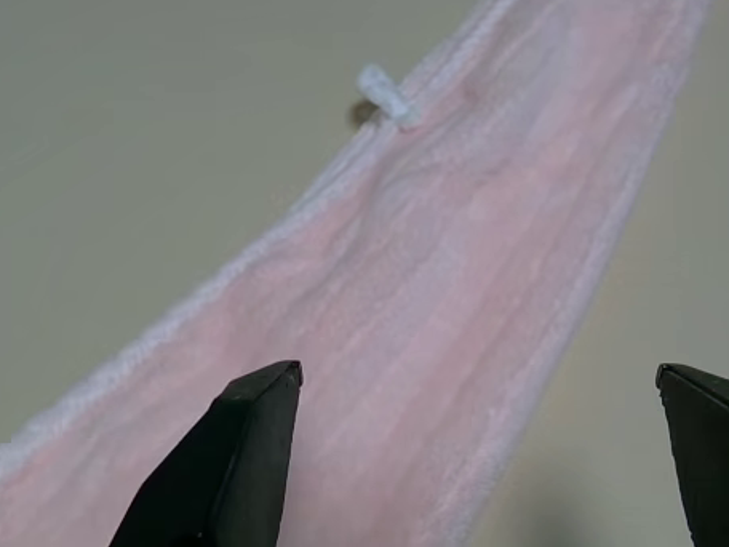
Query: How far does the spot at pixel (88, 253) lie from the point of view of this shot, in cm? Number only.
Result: 25.2
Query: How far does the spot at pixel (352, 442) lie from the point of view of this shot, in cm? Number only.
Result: 18.7
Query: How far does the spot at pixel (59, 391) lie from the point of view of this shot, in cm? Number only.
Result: 21.0
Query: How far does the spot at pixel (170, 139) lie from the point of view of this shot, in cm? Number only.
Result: 29.6
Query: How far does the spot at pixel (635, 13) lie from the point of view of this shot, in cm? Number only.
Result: 34.2
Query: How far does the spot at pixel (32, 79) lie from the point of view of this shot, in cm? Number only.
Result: 34.1
